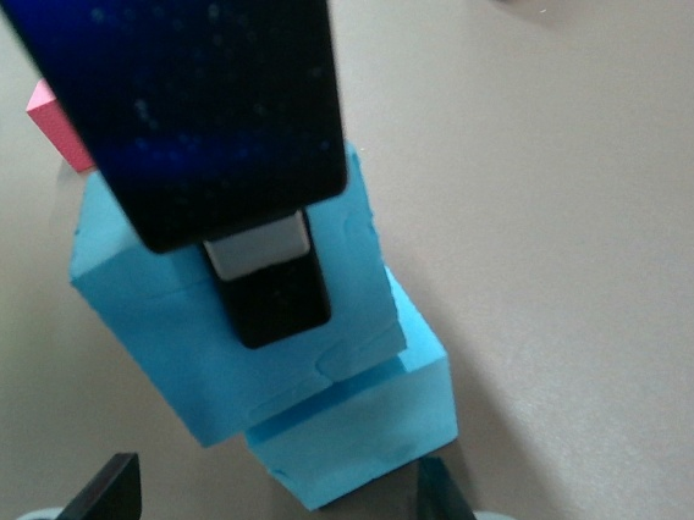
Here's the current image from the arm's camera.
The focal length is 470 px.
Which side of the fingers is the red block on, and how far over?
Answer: 192 mm left
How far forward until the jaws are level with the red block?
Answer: 215 mm
